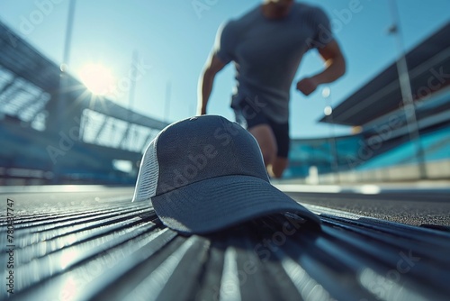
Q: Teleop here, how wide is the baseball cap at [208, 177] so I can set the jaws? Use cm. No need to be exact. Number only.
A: 16
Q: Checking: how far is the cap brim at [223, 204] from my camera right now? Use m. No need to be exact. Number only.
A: 0.36
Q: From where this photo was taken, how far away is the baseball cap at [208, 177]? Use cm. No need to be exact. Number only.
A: 43
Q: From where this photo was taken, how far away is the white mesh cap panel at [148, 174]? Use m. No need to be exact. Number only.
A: 0.47
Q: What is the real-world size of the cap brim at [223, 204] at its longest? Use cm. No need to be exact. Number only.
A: 19
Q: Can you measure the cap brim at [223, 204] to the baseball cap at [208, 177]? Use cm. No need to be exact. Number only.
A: 8
